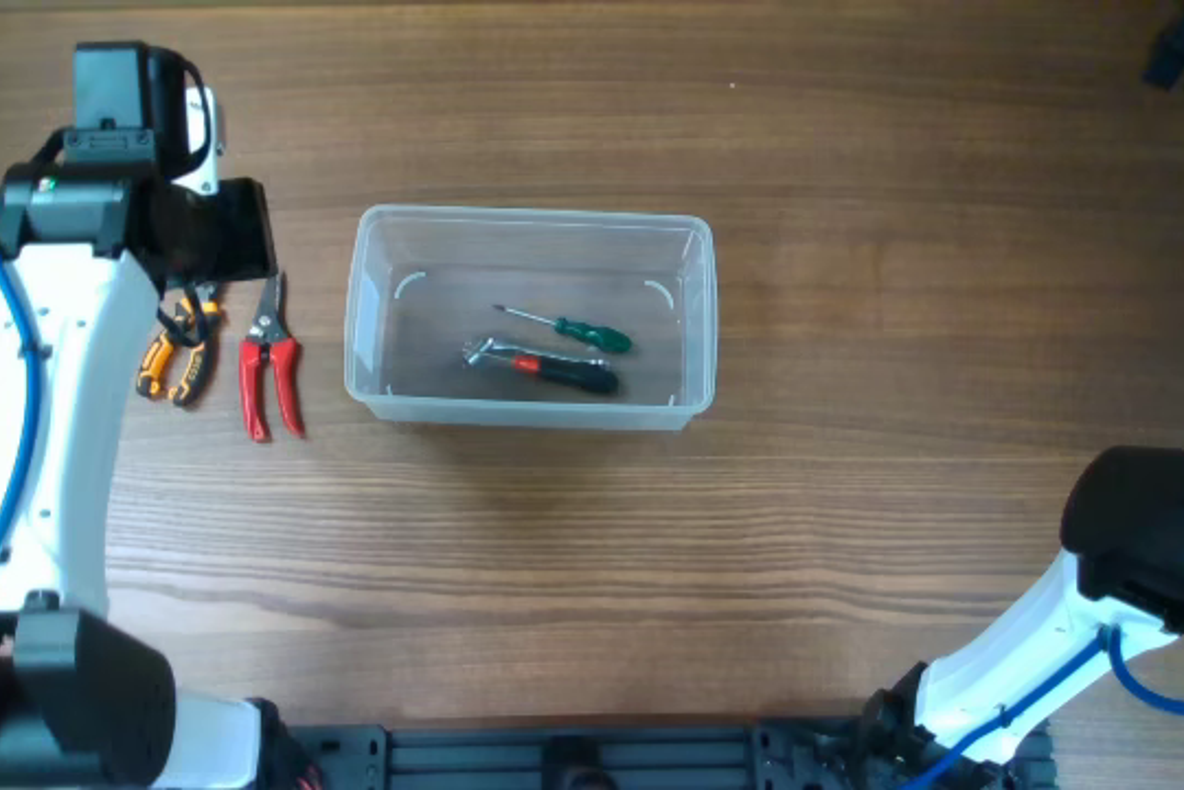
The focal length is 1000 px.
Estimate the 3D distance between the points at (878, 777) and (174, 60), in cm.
68.5
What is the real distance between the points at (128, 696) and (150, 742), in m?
0.036
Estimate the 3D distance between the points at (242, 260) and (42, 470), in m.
0.276
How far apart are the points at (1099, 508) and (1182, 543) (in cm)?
5.1
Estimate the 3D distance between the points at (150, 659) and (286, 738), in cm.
28.5
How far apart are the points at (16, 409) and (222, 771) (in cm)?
29.8
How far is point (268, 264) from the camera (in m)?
0.677
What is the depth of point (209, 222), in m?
0.625
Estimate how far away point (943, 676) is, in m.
0.674
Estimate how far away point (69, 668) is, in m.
0.393
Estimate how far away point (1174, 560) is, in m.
0.500
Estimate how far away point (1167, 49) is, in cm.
63.3
